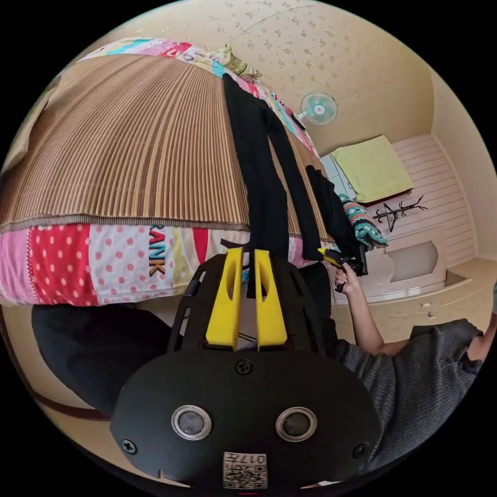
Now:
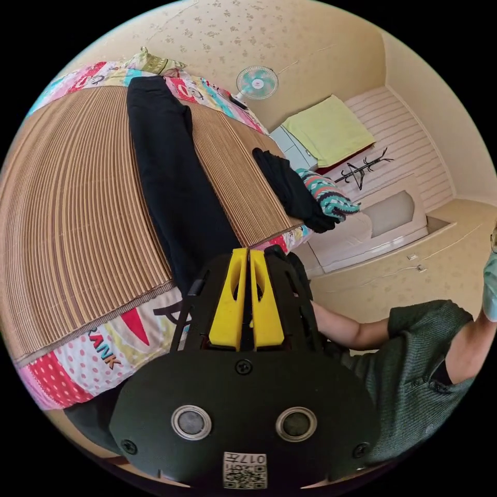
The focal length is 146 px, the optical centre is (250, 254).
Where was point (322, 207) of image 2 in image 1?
[356, 231]
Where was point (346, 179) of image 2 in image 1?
[379, 219]
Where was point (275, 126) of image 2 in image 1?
[325, 153]
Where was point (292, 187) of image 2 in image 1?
[333, 206]
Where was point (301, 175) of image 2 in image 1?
[342, 199]
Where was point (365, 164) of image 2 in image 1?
[400, 208]
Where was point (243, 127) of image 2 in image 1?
[300, 144]
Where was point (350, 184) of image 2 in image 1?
[382, 224]
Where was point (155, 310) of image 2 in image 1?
[222, 240]
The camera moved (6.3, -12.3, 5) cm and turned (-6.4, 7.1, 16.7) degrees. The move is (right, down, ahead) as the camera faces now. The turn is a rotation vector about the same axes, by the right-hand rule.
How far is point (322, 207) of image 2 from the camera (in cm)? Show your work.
Same point in image 1: (356, 231)
Lens distortion: too large to triangulate
Depth ≈ 70.4 cm
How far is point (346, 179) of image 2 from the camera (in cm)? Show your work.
Same point in image 1: (379, 219)
Lens distortion: too large to triangulate
Depth ≈ 172.5 cm
